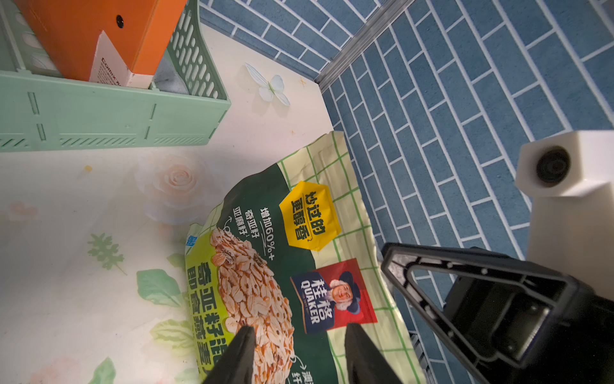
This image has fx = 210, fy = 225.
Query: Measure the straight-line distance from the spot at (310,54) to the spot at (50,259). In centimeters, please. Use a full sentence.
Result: The estimated distance from the spot at (50,259) to the spot at (310,54) is 63.1 cm.
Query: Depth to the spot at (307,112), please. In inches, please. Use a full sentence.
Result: The distance from the camera to the spot at (307,112) is 21.5 in.
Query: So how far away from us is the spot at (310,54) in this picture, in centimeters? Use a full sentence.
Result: From the lens, the spot at (310,54) is about 58.4 cm away.
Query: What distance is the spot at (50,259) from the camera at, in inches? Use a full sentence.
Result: Along the camera's viewing axis, the spot at (50,259) is 7.3 in out.
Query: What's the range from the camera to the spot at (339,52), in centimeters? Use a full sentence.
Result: The spot at (339,52) appears at a camera distance of 60.8 cm.
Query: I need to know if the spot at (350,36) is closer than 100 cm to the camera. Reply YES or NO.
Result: YES.
